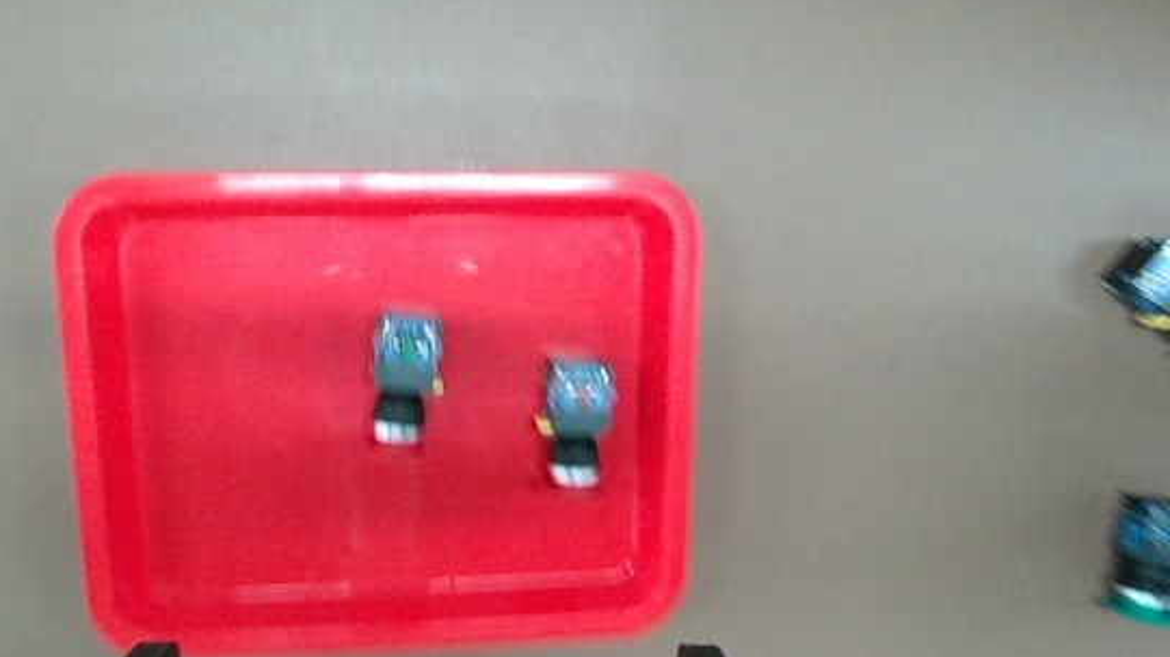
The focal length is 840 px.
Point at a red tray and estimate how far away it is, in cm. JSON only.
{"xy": [249, 521], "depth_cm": 47.9}
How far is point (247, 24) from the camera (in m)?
0.435
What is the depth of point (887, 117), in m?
0.478
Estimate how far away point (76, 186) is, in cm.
44.0
